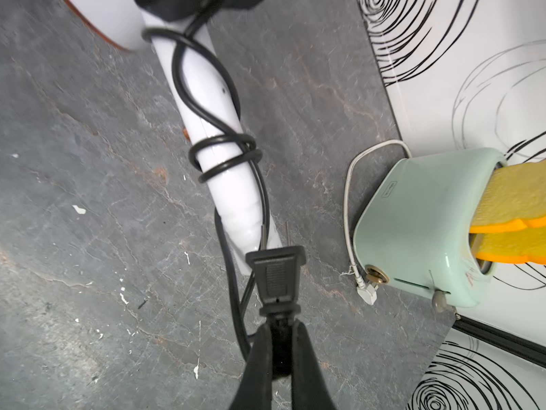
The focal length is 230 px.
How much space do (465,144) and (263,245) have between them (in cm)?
47.9

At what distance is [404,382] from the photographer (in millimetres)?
492

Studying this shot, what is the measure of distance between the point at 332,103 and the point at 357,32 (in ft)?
0.469

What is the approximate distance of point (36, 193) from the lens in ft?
0.740

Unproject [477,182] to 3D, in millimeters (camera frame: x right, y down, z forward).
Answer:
(275, -28, 297)

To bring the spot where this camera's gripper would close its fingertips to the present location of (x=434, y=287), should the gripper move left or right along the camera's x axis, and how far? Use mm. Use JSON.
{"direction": "right", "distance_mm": 210}

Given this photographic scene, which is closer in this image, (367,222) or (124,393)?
(124,393)

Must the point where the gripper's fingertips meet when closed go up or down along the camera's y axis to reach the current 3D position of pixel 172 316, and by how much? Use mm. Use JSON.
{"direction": "down", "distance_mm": 75}

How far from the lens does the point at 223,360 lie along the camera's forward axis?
1.016 ft

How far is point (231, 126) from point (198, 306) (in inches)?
9.16

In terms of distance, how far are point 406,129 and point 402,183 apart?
0.177 meters

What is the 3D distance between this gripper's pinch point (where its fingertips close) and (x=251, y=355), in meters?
0.023

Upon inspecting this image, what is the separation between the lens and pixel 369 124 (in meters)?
0.429

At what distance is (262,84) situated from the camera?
12.93 inches

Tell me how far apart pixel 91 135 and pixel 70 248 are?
0.357 feet

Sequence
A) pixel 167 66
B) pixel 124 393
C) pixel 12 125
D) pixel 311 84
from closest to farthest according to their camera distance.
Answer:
pixel 167 66 → pixel 12 125 → pixel 124 393 → pixel 311 84

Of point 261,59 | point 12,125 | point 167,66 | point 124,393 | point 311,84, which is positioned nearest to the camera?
point 167,66

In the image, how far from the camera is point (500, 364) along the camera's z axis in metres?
0.519

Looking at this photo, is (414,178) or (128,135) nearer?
(128,135)

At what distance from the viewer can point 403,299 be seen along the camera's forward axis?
486mm

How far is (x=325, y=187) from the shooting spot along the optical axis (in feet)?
1.259

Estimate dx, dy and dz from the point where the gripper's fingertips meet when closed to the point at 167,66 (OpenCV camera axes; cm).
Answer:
(-6.6, -12.6, 4.2)

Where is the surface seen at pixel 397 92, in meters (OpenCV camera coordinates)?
(0.261, -0.220, 0.471)

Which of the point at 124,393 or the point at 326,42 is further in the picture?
the point at 326,42

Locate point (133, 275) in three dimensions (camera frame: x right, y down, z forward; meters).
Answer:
(-0.155, 0.073, 0.262)

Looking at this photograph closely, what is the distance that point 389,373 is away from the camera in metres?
0.468

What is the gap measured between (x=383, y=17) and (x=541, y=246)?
425 mm
